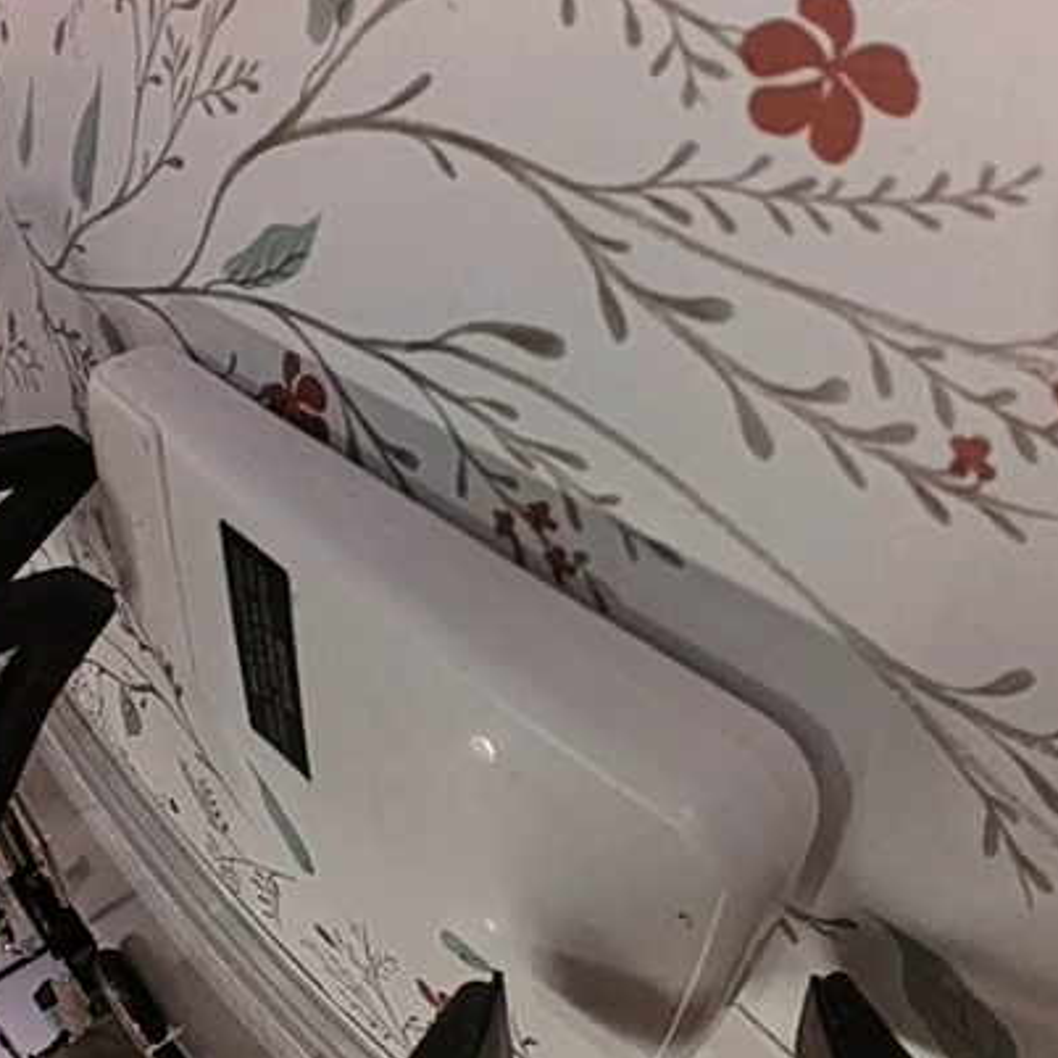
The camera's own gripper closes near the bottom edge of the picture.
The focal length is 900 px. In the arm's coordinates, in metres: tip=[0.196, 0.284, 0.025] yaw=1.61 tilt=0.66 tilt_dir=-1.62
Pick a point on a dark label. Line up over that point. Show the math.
Dark label: at (259, 588)
Where the gripper would land: (652, 1019)
Gap right in the image ≈ -0.059 m
Gap up in the image ≈ 0.040 m
Image right, in the arm's axes = (cos(yaw), sin(yaw)) = (cos(1.61), sin(1.61)) = (-0.039, 0.999)
Image up, in the arm's axes = (-sin(yaw), cos(yaw)) = (-0.999, -0.039)
Move = gap right * image right + gap up * image up = -0.059 * (-0.039, 0.999) + 0.040 * (-0.999, -0.039) = (-0.038, -0.061) m
New position = tip + move = (0.196, 0.284) + (-0.038, -0.061) = (0.158, 0.223) m
Length of the move = sqrt((-0.038)^2 + (-0.061)^2) = 0.072 m
Lined up before moving (within 0.02 m)? 0.072 >= 0.02, so no
